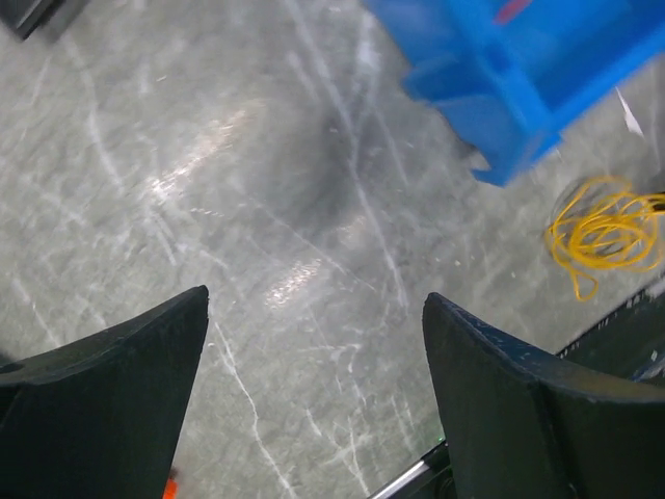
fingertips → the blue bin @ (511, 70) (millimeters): 109
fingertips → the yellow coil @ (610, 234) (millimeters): 254
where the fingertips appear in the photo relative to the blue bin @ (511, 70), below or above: below
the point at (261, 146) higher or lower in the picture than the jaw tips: higher
